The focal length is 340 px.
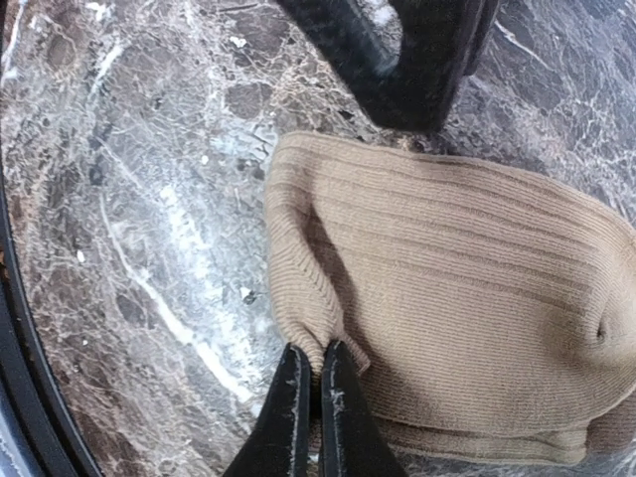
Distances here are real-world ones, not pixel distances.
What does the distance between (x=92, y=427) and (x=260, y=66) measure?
0.520 feet

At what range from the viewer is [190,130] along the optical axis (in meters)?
0.114

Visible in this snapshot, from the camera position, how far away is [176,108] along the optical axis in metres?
0.116

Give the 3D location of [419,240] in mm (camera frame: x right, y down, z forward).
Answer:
(32, 0, 94)

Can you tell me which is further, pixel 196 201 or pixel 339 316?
pixel 196 201

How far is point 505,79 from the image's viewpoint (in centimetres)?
10.4

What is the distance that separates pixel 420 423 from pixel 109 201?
0.132 meters

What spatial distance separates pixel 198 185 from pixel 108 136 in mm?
51

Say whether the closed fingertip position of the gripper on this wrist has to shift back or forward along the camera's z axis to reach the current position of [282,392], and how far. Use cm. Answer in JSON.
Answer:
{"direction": "back", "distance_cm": 2.2}

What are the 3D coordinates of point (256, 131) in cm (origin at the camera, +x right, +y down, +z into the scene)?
(-1.7, -3.7, 11.1)

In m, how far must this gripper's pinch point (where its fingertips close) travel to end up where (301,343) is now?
0.005

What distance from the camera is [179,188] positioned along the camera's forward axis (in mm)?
112

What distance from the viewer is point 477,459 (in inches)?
3.32

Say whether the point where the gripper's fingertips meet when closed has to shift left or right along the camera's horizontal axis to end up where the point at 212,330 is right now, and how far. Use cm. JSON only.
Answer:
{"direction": "left", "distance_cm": 3.2}

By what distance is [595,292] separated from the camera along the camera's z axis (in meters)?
0.083

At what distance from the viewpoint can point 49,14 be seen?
0.460 ft

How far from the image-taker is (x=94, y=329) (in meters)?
0.110

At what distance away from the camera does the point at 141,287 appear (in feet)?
0.360

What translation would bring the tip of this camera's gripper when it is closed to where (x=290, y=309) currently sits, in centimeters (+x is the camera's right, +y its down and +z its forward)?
(-0.6, -1.2, 0.6)

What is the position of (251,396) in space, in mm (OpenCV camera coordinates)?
(-18, 51, 101)

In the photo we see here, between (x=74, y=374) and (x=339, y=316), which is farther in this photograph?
(x=74, y=374)

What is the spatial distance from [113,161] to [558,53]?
190 mm

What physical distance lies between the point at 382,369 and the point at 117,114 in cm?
13.7

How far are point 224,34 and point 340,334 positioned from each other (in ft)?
0.396
